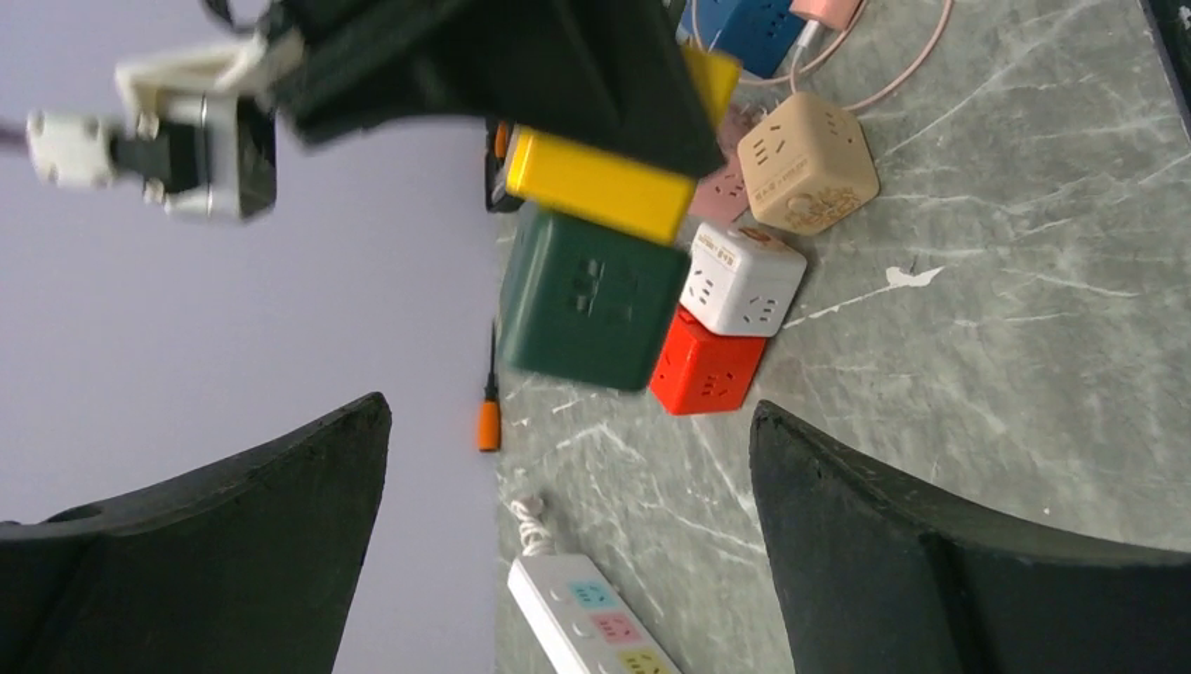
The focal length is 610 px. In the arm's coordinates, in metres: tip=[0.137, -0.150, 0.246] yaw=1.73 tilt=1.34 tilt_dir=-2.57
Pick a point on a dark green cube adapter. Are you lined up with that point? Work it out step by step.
Dark green cube adapter: pixel (593, 280)
Where the gripper would land, going straight down: (1041, 441)
Error right in the picture ≈ -0.033 m
Error up in the picture ≈ 0.048 m
Picture right, in the arm's axes = (cos(yaw), sin(yaw)) = (cos(1.73), sin(1.73)) = (-0.159, 0.987)
Picture up, in the arm's axes = (-sin(yaw), cos(yaw)) = (-0.987, -0.159)
Move = error right * picture right + error up * picture up = -0.033 * (-0.159, 0.987) + 0.048 * (-0.987, -0.159) = (-0.042, -0.040) m
New position = tip + move = (0.137, -0.150) + (-0.042, -0.040) = (0.095, -0.190) m
Length of the move = sqrt((-0.042)^2 + (-0.040)^2) = 0.058 m
Lined up (within 0.02 m)? 0.058 >= 0.02, so no
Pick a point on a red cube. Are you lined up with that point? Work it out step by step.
Red cube: pixel (705, 371)
Where the gripper would land, going straight down: (1041, 441)
Error right in the picture ≈ -0.167 m
Error up in the picture ≈ 0.050 m
Picture right, in the arm's axes = (cos(yaw), sin(yaw)) = (cos(1.73), sin(1.73)) = (-0.159, 0.987)
Picture up, in the arm's axes = (-sin(yaw), cos(yaw)) = (-0.987, -0.159)
Move = error right * picture right + error up * picture up = -0.167 * (-0.159, 0.987) + 0.050 * (-0.987, -0.159) = (-0.023, -0.173) m
New position = tip + move = (0.137, -0.150) + (-0.023, -0.173) = (0.114, -0.323) m
Length of the move = sqrt((-0.023)^2 + (-0.173)^2) = 0.175 m
Lined up (within 0.02 m)? 0.175 >= 0.02, so no
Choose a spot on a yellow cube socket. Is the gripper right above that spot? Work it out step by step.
Yellow cube socket: pixel (589, 183)
Where the gripper would land, going straight down: (1041, 441)
Error right in the picture ≈ -0.018 m
Error up in the picture ≈ 0.073 m
Picture right, in the arm's axes = (cos(yaw), sin(yaw)) = (cos(1.73), sin(1.73)) = (-0.159, 0.987)
Picture up, in the arm's axes = (-sin(yaw), cos(yaw)) = (-0.987, -0.159)
Move = error right * picture right + error up * picture up = -0.018 * (-0.159, 0.987) + 0.073 * (-0.987, -0.159) = (-0.069, -0.029) m
New position = tip + move = (0.137, -0.150) + (-0.069, -0.029) = (0.068, -0.179) m
Length of the move = sqrt((-0.069)^2 + (-0.029)^2) = 0.075 m
Lined up (within 0.02 m)? 0.075 >= 0.02, so no
